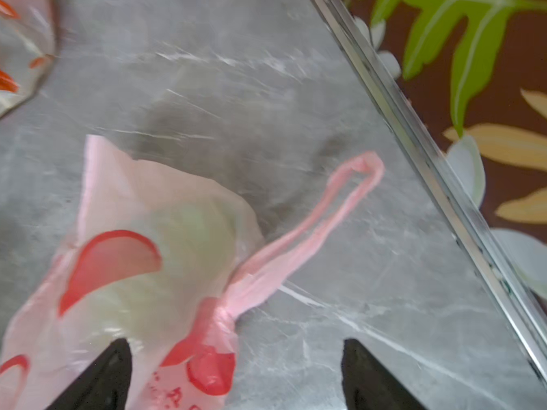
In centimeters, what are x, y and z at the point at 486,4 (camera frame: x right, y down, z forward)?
(16.7, -15.0, 24.2)

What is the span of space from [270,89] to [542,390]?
35.1cm

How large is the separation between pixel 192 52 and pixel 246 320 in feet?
0.966

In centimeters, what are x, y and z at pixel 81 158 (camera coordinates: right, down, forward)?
(-22.4, -5.1, 28.7)

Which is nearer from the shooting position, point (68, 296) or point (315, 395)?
point (68, 296)

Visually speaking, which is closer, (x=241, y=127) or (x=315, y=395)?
(x=315, y=395)

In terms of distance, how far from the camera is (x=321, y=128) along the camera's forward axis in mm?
308

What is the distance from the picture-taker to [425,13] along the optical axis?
29.7 cm

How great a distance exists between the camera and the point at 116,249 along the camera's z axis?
0.140 m

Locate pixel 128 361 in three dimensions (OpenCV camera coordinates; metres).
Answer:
(-0.050, 0.050, 0.089)

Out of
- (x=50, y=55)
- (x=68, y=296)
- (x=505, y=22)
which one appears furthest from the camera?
(x=50, y=55)

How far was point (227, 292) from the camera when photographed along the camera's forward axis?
0.662 ft

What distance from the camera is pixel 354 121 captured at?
0.312 metres

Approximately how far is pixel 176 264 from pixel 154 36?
30.5 centimetres

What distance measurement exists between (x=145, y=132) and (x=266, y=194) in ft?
0.513

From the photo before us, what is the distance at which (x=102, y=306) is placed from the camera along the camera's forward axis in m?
0.128

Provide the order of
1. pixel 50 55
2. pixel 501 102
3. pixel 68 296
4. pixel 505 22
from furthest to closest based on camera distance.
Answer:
1. pixel 50 55
2. pixel 501 102
3. pixel 505 22
4. pixel 68 296

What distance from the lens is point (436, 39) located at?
11.70 inches

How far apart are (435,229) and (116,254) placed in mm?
281

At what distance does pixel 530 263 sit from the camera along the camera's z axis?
1.015 ft

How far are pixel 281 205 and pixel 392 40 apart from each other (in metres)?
0.240

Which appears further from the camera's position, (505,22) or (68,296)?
(505,22)

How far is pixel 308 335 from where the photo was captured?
0.261 m
